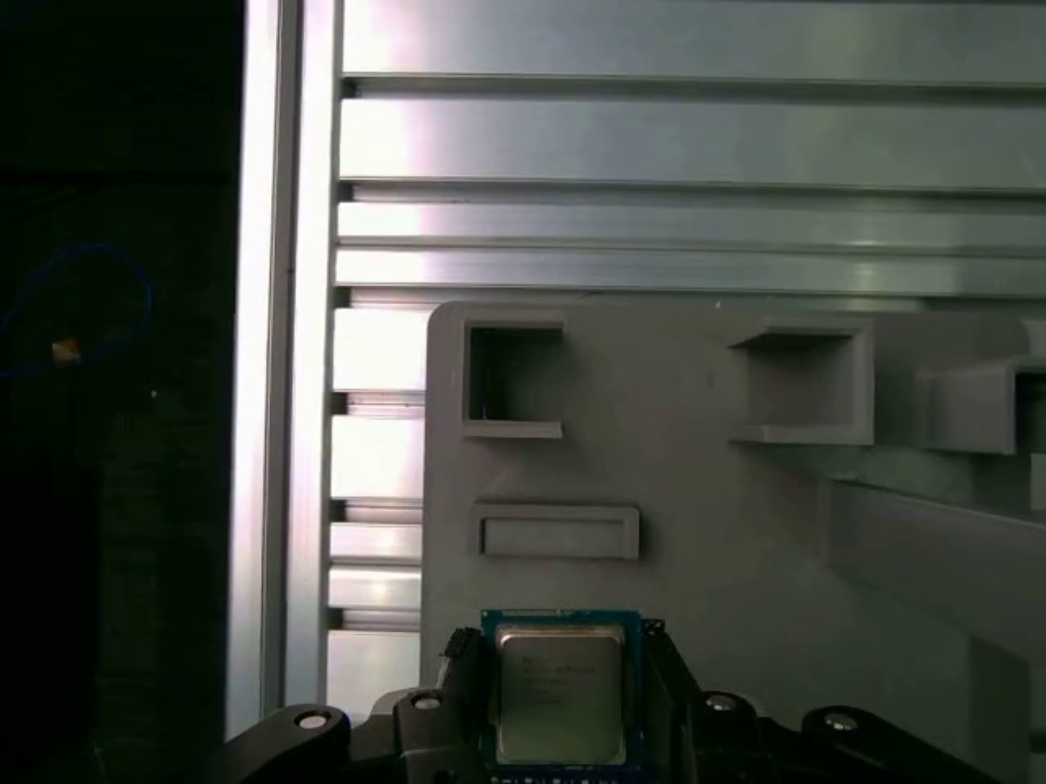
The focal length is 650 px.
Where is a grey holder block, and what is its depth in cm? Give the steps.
Position in the image: (986, 407)
Edges: (981, 365), (981, 451)
Apparent span = 451 - 365 = 86 px
Real span ≈ 2.7 cm
Depth = focal length * real span / apparent span = 650 * 2.7 / 86 = 20.4 cm
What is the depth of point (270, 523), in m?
0.241
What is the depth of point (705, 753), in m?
0.093
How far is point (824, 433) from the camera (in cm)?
19.2
